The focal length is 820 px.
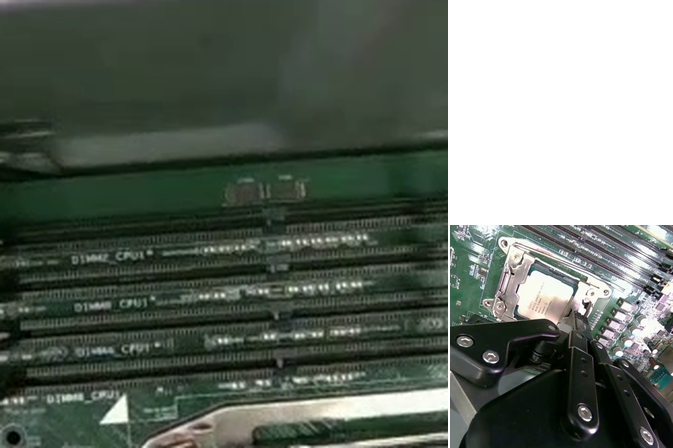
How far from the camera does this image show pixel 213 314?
0.18 m

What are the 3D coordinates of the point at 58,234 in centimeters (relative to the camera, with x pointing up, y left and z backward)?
(-0.2, 3.6, -17.9)

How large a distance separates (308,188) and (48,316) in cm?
6.3

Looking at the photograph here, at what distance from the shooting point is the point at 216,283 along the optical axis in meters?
0.18

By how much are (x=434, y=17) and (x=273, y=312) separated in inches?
3.88

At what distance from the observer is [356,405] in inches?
7.05

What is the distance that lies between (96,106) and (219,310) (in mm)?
59

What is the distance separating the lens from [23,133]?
0.521ft

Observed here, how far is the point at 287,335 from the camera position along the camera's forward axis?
0.587 ft

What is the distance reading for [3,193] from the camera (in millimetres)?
180

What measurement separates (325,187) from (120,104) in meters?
0.06

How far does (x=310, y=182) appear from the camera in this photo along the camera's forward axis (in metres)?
0.18

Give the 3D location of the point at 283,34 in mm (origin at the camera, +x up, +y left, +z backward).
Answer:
(23, -7, -98)

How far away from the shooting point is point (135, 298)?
0.18 meters

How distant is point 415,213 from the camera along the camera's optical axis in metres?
0.18

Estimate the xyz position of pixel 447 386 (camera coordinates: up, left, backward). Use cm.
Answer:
(-3.6, -4.9, -17.9)

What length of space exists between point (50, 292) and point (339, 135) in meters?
0.07
